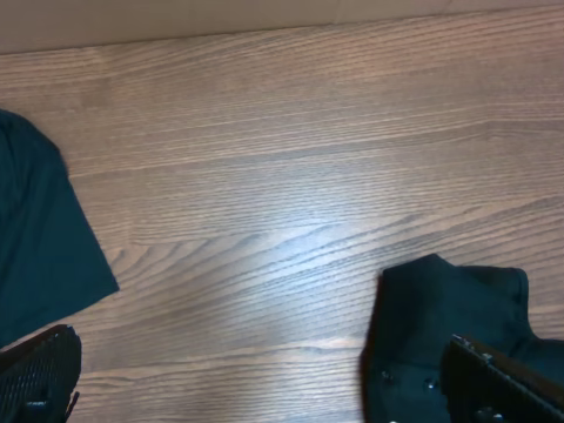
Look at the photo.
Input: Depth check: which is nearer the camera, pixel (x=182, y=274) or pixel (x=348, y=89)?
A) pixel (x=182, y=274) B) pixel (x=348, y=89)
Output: A)
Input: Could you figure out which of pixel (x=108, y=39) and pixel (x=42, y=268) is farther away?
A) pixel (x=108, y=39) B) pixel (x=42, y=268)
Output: A)
